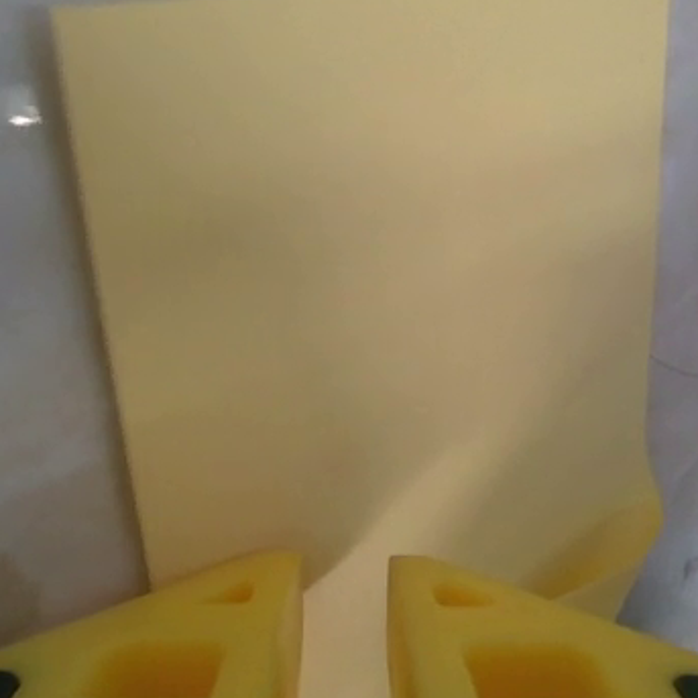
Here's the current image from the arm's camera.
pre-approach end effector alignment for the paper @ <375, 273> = Right by 0.1 inches / up by 1.3 inches.
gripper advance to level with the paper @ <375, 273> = 0.7 inches.
